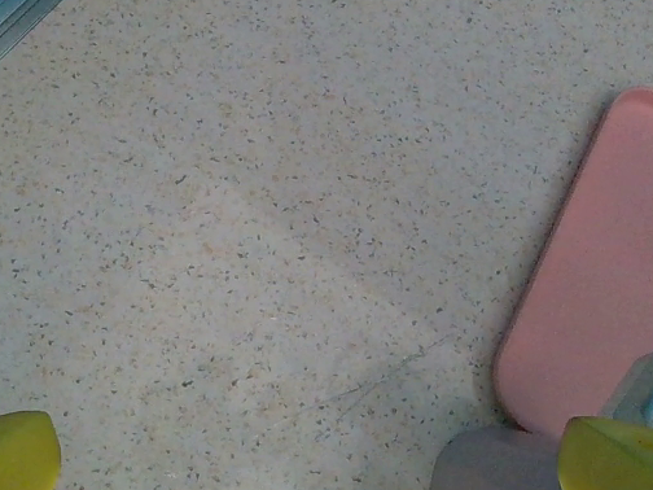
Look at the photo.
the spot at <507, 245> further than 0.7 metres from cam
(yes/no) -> no
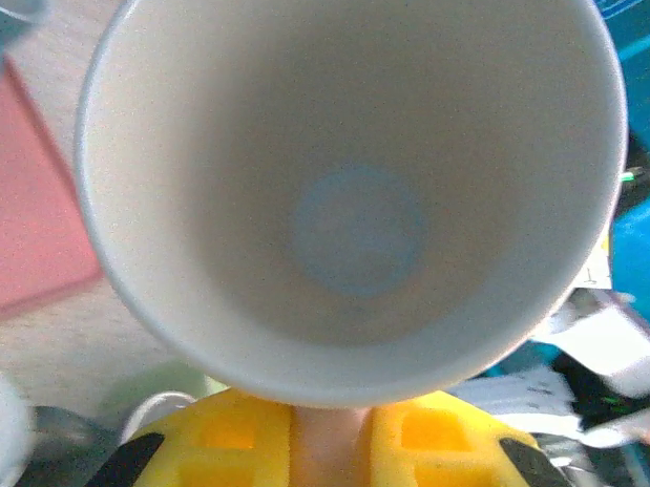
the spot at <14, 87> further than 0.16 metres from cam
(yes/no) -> yes
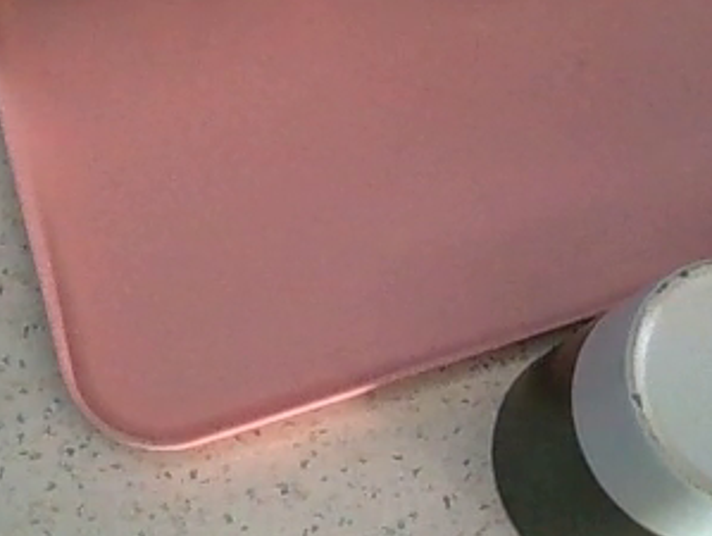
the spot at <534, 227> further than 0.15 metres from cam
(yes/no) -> yes
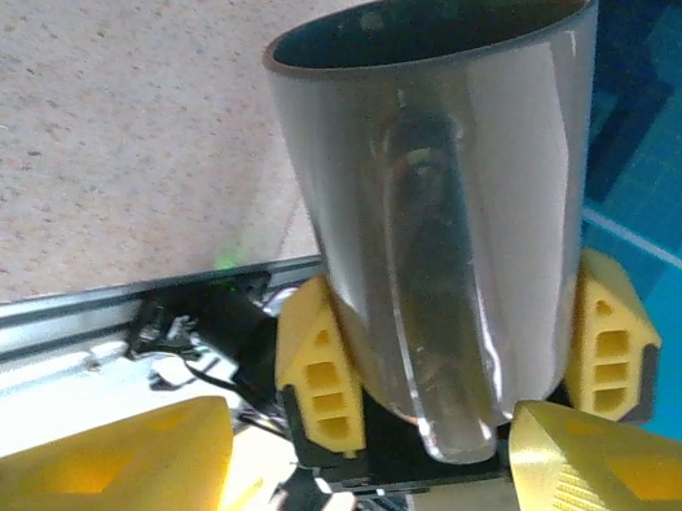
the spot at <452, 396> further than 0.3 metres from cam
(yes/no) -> no
